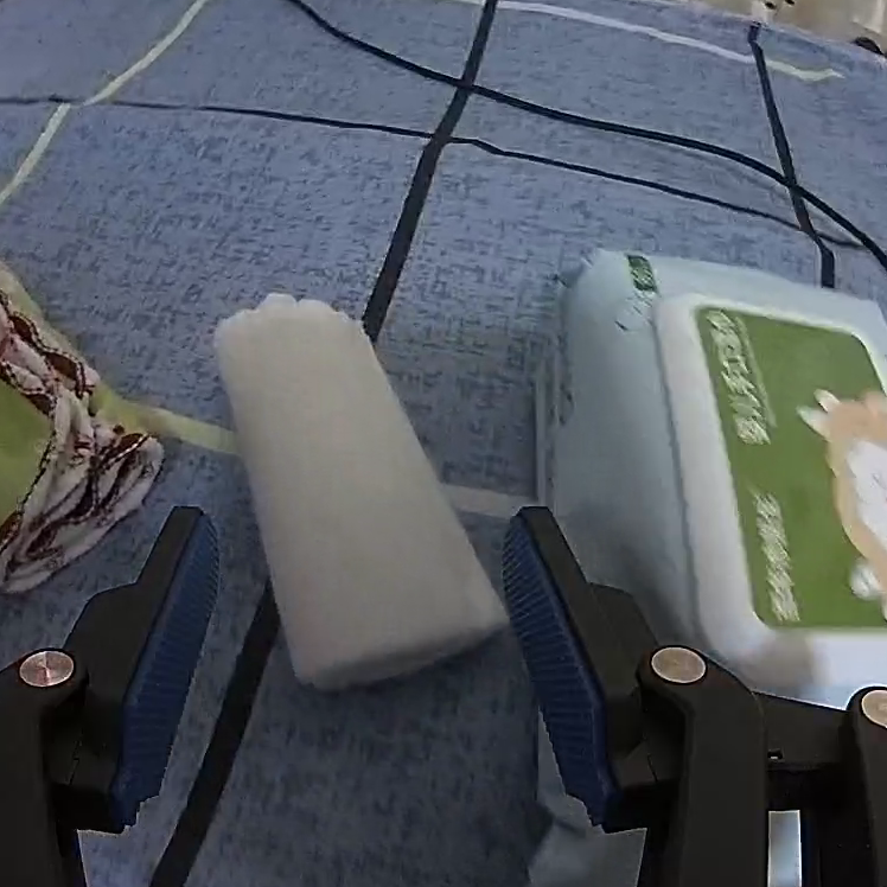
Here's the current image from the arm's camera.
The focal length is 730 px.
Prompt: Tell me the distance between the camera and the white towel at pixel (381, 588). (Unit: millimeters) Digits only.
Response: 155

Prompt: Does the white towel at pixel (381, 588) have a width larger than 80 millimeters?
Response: no

